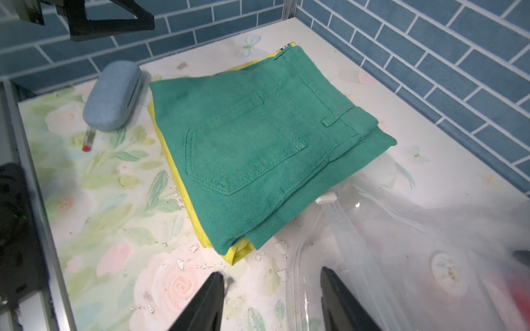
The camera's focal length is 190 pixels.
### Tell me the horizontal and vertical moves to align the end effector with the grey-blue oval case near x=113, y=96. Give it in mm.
276 millimeters left, 52 millimeters up

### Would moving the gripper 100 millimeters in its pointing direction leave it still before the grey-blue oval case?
yes

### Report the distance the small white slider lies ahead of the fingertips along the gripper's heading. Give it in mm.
approximately 130 millimeters

